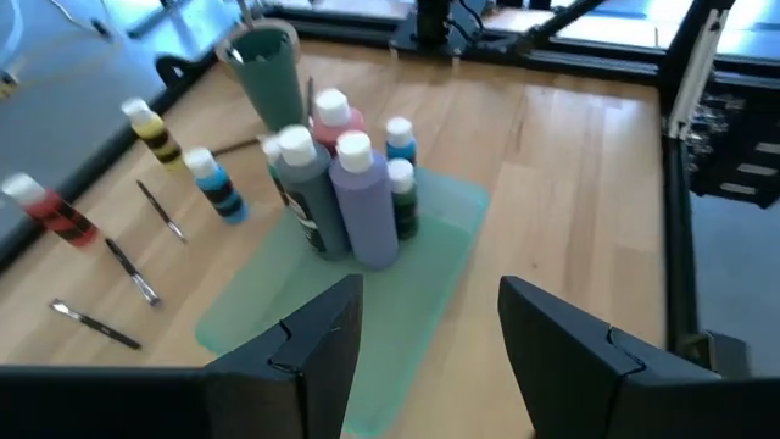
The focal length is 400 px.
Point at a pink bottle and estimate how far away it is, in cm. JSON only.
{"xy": [336, 117], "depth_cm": 35.1}
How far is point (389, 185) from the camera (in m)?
0.349
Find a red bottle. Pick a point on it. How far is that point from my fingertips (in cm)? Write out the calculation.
Where the fingertips would meet: pixel (430, 292), depth ≈ 11.0 cm
Red bottle: pixel (39, 200), depth ≈ 42.4 cm
Forward = object depth − fingertip depth = 42.4 − 11.0 = 31.4 cm
Right of the fingertips ≈ -39.5 cm
Down from the fingertips ≈ -4.4 cm
Total distance = √(forward² + right² + down²) = √(31.4² + (-39.5)² + (-4.4)²) = 50.7 cm
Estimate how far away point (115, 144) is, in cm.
56.6
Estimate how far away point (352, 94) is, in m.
0.615
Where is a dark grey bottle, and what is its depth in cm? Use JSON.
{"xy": [305, 164], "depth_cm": 32.7}
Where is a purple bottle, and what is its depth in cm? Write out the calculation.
Location: (358, 166)
Edges: (340, 207), (391, 192)
Size in the image = √((391 − 340)² + (207 − 192)²) = 53 px
Real size ≈ 4.5 cm
Distance = focal length × real size / size in the image = 400 × 4.5 / 53 = 34.0 cm
